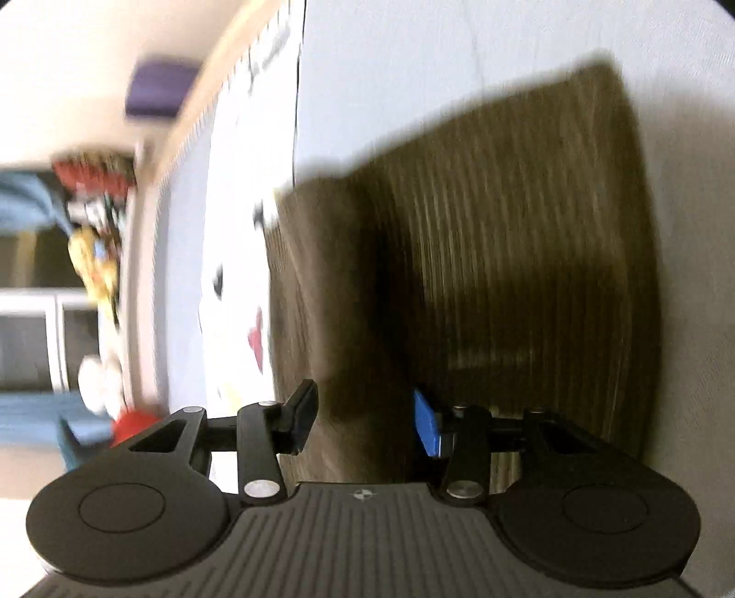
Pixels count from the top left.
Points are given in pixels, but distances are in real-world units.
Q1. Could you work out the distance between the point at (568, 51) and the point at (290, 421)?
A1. Close to 197 mm.

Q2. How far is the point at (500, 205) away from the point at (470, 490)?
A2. About 106 mm apart.

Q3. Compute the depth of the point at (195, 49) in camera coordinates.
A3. Somewhere near 770 mm.

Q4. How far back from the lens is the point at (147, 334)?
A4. Maybe 1151 mm.

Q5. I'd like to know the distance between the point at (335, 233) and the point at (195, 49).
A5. Close to 1172 mm.

